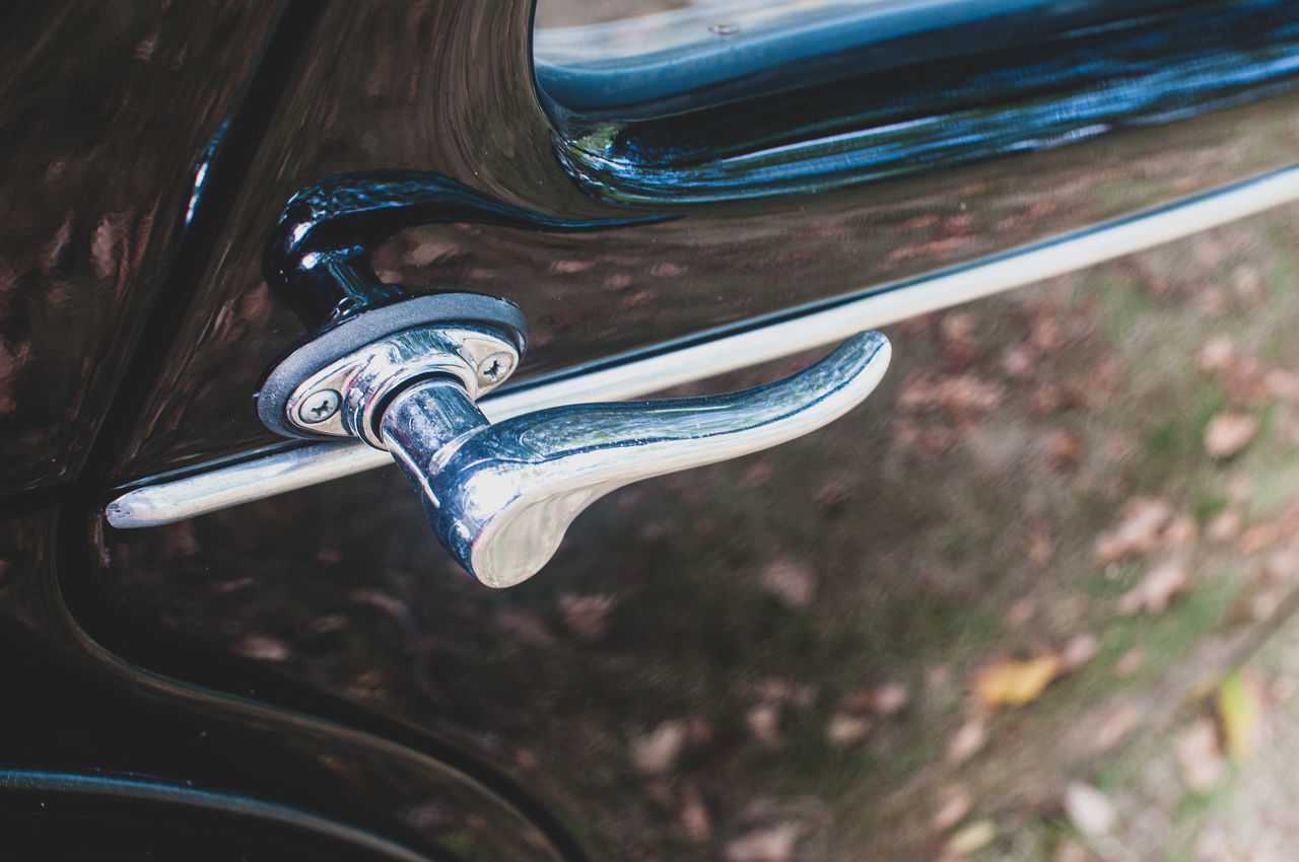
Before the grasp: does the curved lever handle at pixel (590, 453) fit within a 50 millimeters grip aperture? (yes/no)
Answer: Yes.
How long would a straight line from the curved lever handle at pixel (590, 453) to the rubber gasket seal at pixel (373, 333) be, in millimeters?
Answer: 58 millimeters.
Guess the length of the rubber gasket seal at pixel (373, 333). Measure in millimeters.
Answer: 60 millimeters.
